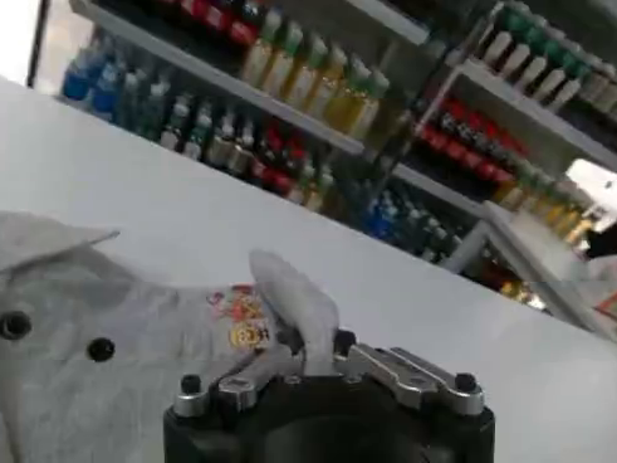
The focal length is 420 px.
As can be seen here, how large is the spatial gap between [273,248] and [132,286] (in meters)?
0.17

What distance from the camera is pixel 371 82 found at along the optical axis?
1.25m

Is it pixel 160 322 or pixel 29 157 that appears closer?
pixel 160 322

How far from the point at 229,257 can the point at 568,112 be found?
1471 mm

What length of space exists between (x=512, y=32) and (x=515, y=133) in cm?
56.5

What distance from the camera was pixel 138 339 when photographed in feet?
0.86

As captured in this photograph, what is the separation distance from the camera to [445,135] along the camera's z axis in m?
1.35

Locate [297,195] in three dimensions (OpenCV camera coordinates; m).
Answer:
(-0.039, -0.117, 1.364)

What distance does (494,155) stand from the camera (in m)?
1.40

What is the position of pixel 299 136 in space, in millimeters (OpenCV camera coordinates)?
(-32, -319, 1402)

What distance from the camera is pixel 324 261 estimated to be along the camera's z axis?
18.42 inches

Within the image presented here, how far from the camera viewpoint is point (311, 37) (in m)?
1.21

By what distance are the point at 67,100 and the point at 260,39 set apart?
1.891ft

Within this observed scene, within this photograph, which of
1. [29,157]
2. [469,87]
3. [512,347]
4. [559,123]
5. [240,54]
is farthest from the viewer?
[469,87]

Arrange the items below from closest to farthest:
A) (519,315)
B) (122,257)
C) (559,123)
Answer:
1. (122,257)
2. (519,315)
3. (559,123)

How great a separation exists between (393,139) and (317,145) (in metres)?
0.34

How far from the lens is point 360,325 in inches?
15.89

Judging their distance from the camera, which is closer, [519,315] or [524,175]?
[519,315]

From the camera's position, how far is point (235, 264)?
378mm

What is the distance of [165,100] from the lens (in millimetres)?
1201

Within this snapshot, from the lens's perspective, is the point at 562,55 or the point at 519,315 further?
the point at 562,55

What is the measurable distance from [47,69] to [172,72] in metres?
0.36

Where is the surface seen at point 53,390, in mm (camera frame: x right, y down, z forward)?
(-133, 83, 208)
